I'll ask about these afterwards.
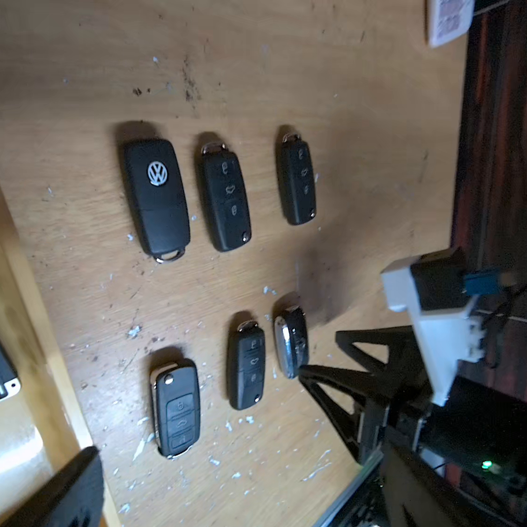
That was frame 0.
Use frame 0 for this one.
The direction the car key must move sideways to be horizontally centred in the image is right.
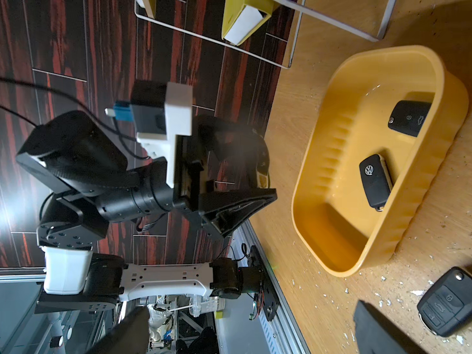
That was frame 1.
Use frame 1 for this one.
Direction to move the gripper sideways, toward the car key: right.
